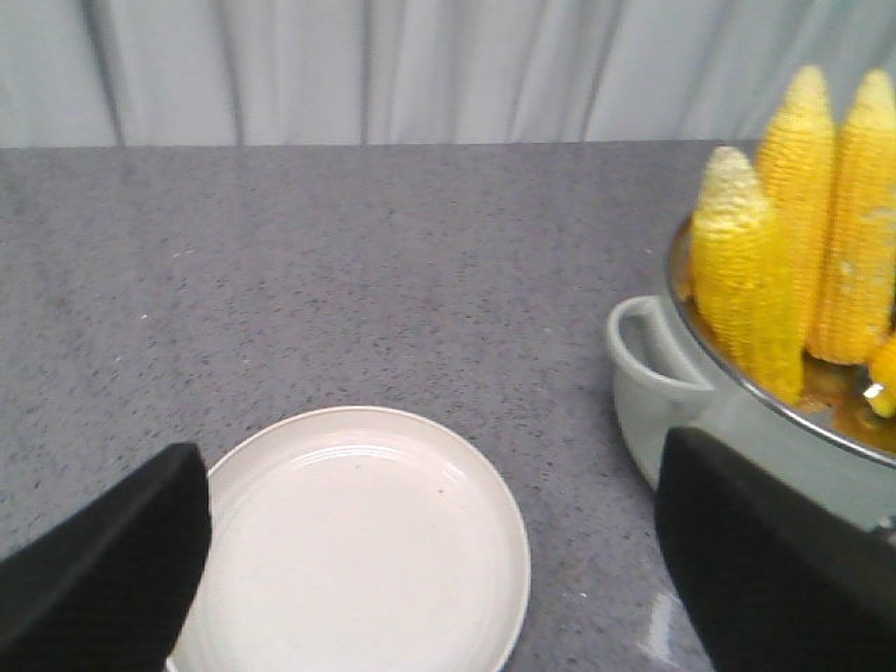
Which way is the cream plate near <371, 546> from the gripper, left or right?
left
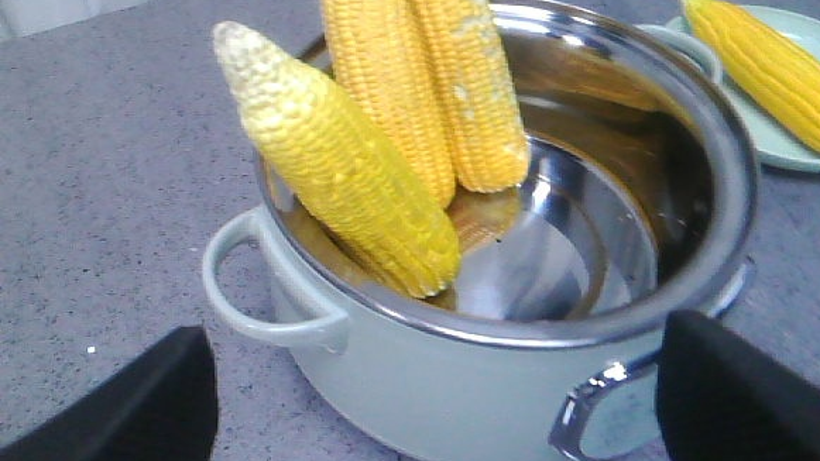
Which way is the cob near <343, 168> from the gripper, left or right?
left
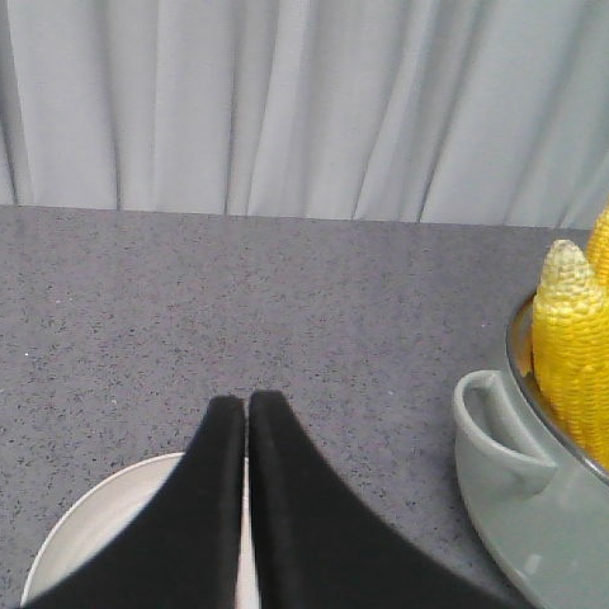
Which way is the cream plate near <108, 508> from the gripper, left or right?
left
